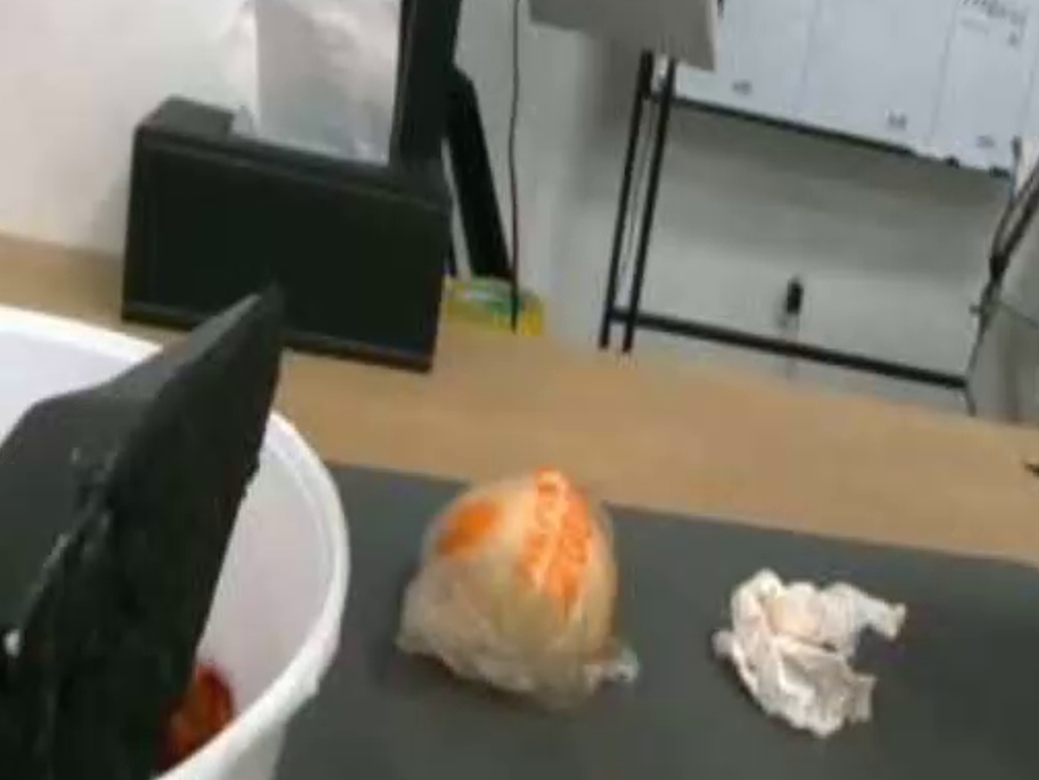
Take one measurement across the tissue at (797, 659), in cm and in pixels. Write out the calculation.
True size ~ 6.1 cm
Opposite edges: (777, 718), (824, 584)
Apparent size = sqrt((824 - 777)**2 + (718 - 584)**2) = 142 px
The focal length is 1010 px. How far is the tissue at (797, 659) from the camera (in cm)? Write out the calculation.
Distance = focal length * true size / apparent size = 1010 * 6.1 / 142 = 43.4 cm
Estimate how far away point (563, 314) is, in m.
3.19
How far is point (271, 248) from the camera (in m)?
0.62
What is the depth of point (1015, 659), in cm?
52.1
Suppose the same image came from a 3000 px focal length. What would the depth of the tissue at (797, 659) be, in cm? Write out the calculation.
Distance = focal length * true size / apparent size = 3000 * 6.1 / 142 = 128.9 cm
